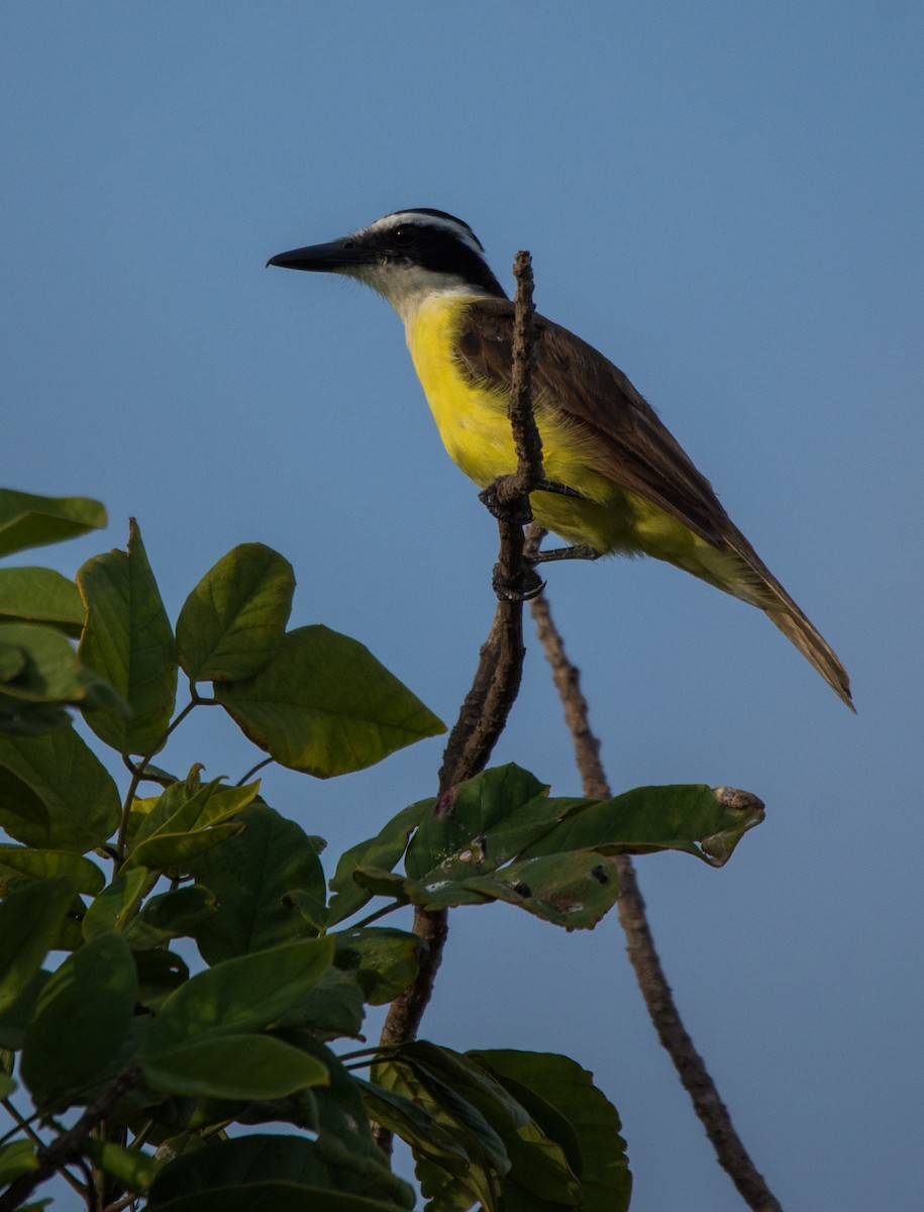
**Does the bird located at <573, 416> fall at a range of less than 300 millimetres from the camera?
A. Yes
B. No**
B

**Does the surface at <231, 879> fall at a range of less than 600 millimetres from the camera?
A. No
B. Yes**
B

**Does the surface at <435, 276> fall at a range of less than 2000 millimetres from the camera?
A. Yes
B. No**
A

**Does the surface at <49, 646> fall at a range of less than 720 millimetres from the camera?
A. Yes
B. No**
A

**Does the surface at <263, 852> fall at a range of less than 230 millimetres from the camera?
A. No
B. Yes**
A

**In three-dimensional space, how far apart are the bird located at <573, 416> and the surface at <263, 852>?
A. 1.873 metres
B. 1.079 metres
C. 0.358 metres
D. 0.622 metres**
C

